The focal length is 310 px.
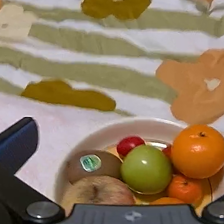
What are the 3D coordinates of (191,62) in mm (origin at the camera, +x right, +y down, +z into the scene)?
(206, -126, 777)

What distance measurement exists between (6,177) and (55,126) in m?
0.369

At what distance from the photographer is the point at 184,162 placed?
1.027ft

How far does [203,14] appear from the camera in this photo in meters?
0.839

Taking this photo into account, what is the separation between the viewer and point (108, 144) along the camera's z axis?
0.397 metres

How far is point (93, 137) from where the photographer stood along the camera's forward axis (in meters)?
0.389

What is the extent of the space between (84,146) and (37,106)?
0.144 metres

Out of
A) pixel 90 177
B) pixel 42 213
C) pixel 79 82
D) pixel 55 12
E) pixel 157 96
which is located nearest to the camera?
pixel 42 213

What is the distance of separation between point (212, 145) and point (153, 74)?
1.527 ft

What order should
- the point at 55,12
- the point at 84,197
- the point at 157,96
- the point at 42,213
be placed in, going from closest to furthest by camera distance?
the point at 42,213 < the point at 84,197 < the point at 157,96 < the point at 55,12

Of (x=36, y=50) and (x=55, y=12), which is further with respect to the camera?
(x=55, y=12)

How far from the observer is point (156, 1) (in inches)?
34.94

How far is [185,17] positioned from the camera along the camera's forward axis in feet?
2.718

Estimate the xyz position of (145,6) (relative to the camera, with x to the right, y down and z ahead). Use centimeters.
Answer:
(10.0, -32.0, 89.3)

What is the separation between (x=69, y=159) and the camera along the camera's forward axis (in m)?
0.363

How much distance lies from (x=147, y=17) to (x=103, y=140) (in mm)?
578

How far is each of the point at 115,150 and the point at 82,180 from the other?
9.1 centimetres

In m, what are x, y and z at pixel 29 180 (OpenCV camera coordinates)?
(-0.106, 0.091, 0.383)

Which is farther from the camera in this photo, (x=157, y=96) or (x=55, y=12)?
(x=55, y=12)

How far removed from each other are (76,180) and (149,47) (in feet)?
1.863

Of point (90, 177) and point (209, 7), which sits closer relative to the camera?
point (90, 177)

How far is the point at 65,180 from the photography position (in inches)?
14.05

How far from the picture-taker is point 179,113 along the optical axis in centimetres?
67.8
